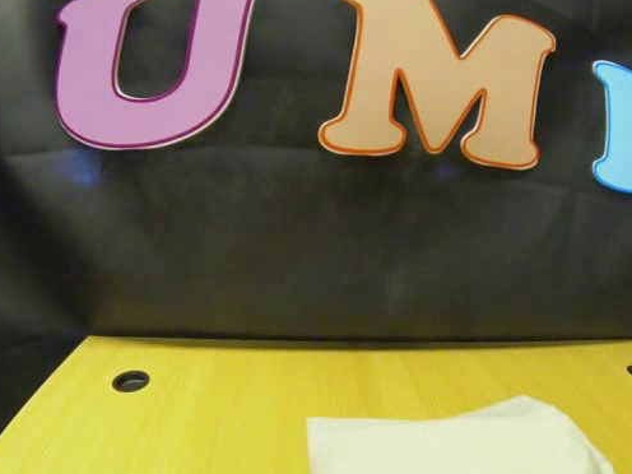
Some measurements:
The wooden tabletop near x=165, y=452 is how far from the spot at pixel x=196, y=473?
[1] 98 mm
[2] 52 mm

2

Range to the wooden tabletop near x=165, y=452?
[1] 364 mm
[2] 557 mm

1

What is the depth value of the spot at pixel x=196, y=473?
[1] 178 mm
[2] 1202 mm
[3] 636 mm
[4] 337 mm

4

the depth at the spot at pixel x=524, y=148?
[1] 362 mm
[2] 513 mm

2

